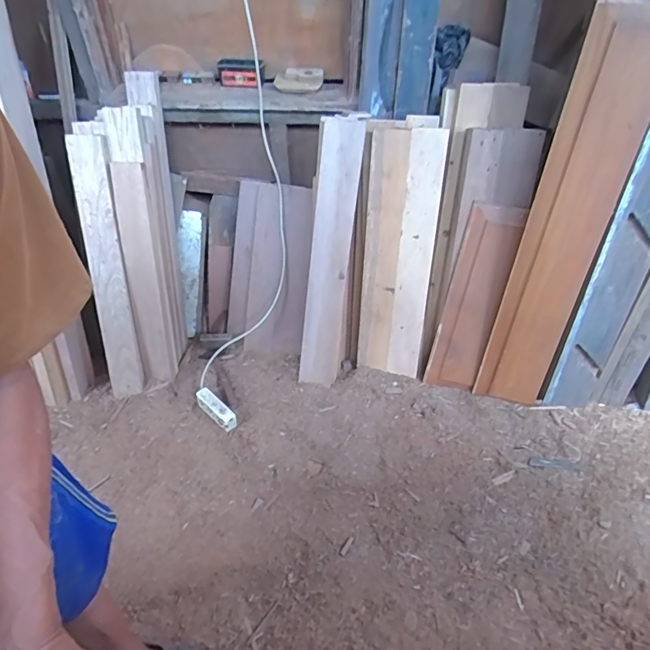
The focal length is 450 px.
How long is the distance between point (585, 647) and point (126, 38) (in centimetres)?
191.4

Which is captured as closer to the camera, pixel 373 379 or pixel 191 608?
pixel 191 608

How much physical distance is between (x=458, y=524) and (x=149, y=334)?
101.5 cm

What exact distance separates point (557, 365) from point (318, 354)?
2.399 ft

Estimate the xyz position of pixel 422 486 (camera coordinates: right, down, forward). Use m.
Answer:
(0.268, 0.442, 1.246)

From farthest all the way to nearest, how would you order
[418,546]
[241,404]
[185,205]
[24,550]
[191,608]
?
[185,205]
[241,404]
[418,546]
[191,608]
[24,550]

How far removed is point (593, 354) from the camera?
4.471 ft

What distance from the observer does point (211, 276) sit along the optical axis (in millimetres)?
1603

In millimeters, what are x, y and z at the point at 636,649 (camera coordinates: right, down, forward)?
(679, 706, 989)

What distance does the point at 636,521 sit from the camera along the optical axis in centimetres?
119.6

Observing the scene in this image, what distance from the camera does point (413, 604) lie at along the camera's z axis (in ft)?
3.461

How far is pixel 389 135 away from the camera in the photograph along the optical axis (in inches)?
45.91

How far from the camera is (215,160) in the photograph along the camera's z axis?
1.463m

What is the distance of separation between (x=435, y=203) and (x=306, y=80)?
0.493 m

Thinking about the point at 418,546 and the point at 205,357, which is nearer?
the point at 418,546

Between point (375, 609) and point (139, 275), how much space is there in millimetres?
1050

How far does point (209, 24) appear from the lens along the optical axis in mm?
1229

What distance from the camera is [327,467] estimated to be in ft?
4.157

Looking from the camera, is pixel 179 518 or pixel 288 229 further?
pixel 288 229

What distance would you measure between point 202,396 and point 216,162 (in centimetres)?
74.7

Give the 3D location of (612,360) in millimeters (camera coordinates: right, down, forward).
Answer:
(867, 108, 1372)

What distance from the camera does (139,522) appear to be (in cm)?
116.7

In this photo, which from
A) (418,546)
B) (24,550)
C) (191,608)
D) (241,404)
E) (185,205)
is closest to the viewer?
(24,550)
